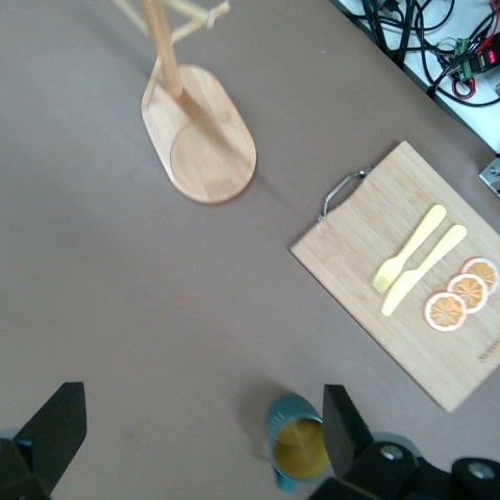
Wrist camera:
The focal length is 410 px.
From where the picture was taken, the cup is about twenty inches away.
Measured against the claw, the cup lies right.
